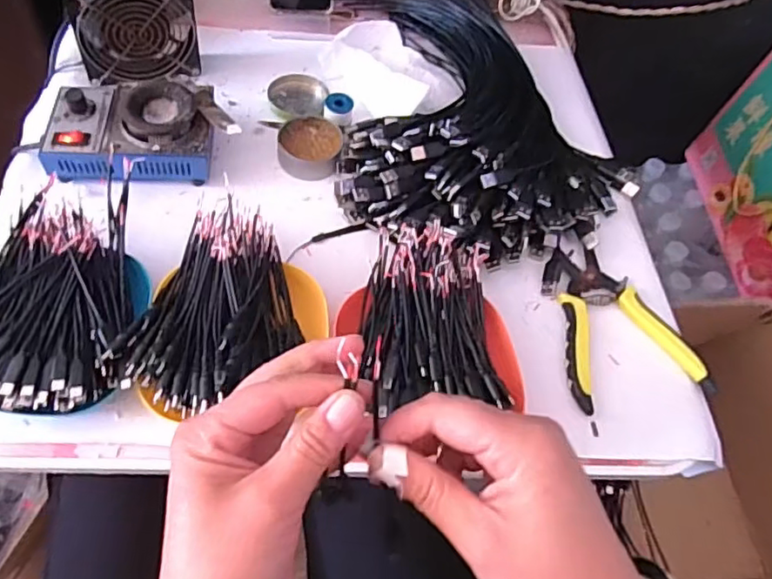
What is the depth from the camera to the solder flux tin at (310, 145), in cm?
58.2
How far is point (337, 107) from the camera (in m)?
0.599
